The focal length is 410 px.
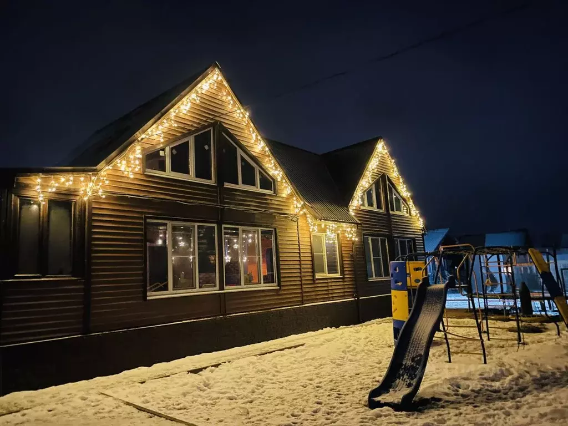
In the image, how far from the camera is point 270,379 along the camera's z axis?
809cm

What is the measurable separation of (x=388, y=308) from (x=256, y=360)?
32.1ft

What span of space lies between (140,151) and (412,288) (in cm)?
855

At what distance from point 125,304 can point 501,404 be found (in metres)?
7.63

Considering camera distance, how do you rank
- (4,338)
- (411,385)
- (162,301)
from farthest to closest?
(162,301)
(4,338)
(411,385)

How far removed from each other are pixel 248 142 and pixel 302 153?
7333 millimetres

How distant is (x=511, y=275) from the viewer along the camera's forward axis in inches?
446

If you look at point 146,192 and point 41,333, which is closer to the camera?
point 41,333

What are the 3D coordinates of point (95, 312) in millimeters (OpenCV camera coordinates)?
(-4068, 2139, 8914)

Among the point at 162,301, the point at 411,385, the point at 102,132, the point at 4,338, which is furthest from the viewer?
the point at 102,132

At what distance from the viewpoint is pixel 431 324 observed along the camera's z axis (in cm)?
753

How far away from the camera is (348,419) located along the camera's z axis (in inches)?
224

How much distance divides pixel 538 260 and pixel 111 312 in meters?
10.4

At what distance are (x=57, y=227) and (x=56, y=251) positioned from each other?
0.51 m

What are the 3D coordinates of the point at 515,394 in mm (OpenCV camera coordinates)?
(3615, 2834, 6457)

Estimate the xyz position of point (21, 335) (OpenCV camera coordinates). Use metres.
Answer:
(-4.99, 2.33, 7.86)

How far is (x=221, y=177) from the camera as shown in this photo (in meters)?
12.2

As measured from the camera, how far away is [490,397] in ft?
20.7

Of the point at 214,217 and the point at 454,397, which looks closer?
the point at 454,397

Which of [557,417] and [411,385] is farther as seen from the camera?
[411,385]

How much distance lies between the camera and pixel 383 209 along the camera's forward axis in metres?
19.4

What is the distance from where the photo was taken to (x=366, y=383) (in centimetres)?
756

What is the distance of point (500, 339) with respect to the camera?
443 inches
